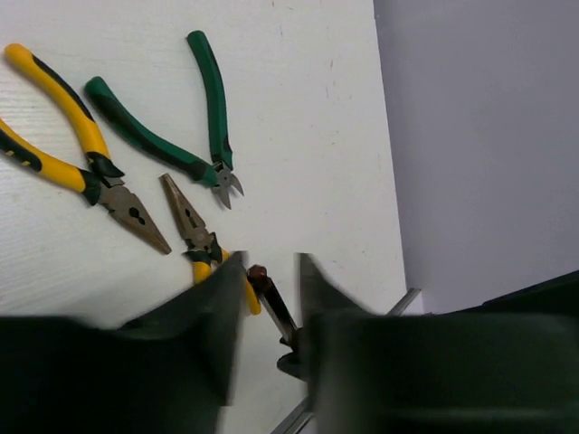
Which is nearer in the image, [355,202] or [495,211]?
[355,202]

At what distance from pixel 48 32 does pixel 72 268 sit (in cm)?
15.6

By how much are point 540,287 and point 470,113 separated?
1.747ft

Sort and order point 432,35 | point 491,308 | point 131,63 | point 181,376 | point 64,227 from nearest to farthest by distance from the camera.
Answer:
point 181,376 < point 491,308 < point 64,227 < point 131,63 < point 432,35

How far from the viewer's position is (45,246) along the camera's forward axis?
0.226 meters

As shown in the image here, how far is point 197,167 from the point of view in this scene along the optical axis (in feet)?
0.979

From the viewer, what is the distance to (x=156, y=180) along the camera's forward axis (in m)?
0.286

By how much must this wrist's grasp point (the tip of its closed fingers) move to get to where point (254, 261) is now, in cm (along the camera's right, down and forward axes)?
(-2.4, 2.6, 22.0)

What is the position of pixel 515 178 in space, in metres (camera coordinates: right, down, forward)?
(0.377, -0.068, 0.570)

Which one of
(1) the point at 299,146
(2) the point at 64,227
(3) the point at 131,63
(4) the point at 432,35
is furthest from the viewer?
(4) the point at 432,35

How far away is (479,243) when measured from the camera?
0.630 metres

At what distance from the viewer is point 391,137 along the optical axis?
2.207 ft

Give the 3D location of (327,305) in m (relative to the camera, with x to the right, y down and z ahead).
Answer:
(0.011, 0.021, 0.088)

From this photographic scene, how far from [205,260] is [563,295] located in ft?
0.808

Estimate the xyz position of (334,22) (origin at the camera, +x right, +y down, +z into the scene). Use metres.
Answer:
(0.072, -0.279, 0.495)

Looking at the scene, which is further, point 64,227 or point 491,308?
point 64,227

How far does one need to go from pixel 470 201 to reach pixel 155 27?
1.839 feet

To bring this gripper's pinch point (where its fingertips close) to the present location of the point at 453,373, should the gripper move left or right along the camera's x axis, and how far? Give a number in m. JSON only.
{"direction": "right", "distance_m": 0.020}

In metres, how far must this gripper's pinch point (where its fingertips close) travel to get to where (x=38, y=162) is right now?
0.163

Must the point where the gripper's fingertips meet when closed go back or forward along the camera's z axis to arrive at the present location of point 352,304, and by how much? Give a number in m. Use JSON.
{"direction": "back", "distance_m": 0.057}

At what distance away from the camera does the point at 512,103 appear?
21.45 inches

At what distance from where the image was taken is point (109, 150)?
0.258 meters

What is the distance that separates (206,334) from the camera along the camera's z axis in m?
0.078

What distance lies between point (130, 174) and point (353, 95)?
14.85 inches

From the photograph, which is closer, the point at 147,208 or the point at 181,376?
the point at 181,376

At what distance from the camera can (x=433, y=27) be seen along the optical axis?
583 millimetres
